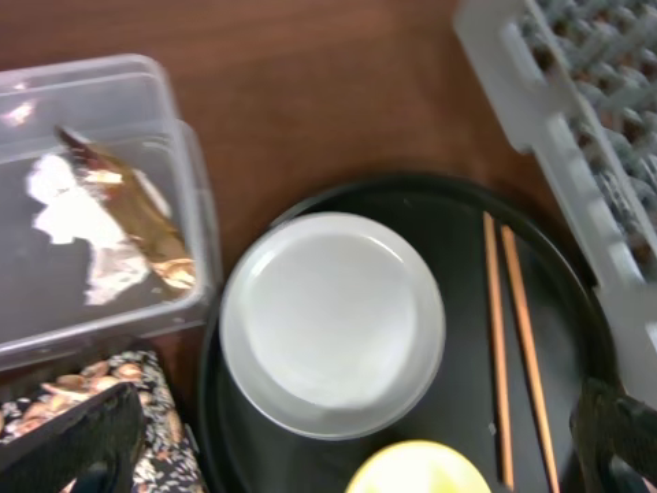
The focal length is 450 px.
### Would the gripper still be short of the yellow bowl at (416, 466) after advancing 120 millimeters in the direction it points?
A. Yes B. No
A

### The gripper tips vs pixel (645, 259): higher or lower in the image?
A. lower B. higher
A

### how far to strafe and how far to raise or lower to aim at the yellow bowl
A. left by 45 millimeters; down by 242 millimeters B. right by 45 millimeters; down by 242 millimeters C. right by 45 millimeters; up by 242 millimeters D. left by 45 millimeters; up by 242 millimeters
B

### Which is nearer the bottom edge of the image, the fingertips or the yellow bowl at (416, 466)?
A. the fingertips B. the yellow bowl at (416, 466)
B

